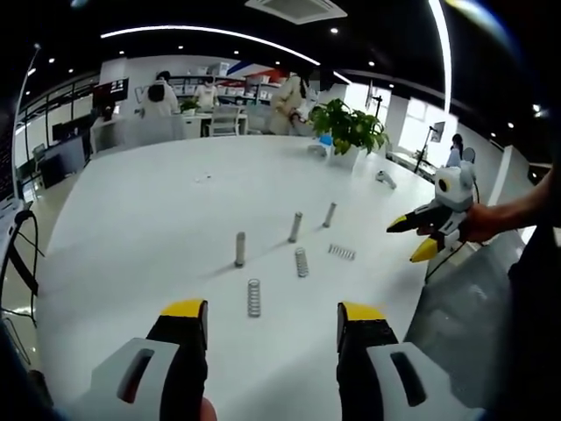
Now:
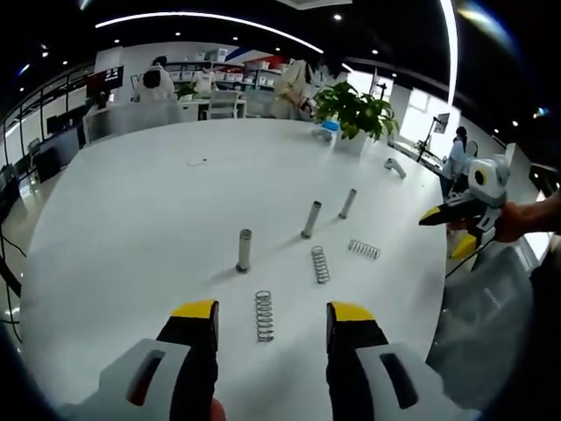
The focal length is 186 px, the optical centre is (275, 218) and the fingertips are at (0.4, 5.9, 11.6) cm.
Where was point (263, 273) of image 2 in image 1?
[255, 267]
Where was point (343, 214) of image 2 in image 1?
[326, 223]
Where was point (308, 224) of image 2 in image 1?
[293, 231]
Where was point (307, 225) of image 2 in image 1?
[292, 232]
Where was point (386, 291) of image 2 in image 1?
[359, 285]
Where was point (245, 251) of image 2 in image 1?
[241, 249]
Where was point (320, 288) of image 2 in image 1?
[301, 280]
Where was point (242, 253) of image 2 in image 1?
[238, 252]
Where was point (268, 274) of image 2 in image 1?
[259, 268]
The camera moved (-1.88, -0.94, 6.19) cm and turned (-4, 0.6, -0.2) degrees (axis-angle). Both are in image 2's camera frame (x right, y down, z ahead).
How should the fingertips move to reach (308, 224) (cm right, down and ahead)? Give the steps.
Same point in image 1: (293, 231)
Lens distortion: small
Without the rotation = (293, 231) rotated by (4, -0.6, 0.2) degrees = (291, 218)
Disparity in x = 291 - 308 = -17 px
Pixels from centre = 291 - 275 = 16 px
Depth = (focal length * move right - pixels from centre * move ahead) / disparity = (186 * (-1.88) - 16 * 6.19) / (-17) = (-349.68 - 99.04) / (-17) = -448.72 / (-17) = 26.4 cm
Right of the camera ≈ 4.8 cm
Down from the camera ≈ 1.0 cm
Offset = (right, down, depth) - fingertips = (4.8, 1.0, 26.4) - (0.4, 5.9, 11.6) = (4.4, -4.9, 14.8) cm
Between the fingers? no
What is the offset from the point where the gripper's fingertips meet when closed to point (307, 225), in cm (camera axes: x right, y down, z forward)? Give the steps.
Same point in image 1: (292, 232)
Lens distortion: small
Without the rotation = (292, 232) rotated by (4, -0.6, 0.2) degrees = (290, 219)
Disparity in x = 290 - 307 = -17 px
Pixels from centre = 290 - 275 = 15 px
Depth = (focal length * move right - pixels from centre * move ahead) / disparity = (186 * (-1.88) - 15 * 6.19) / (-17) = (-349.68 - 92.85) / (-17) = -442.53 / (-17) = 26.0 cm
Right of the camera = (x - centre x) * depth / focal length = (307 - 275) * 26.0 / 186 = 4.5 cm
Down from the camera = (y - centre y) * depth / focal length = (225 - 218) * 26.0 / 186 = 1.0 cm
Offset = (right, down, depth) - fingertips = (4.5, 1.0, 26.0) - (0.4, 5.9, 11.6) = (4.1, -4.9, 14.4) cm
Between the fingers? no
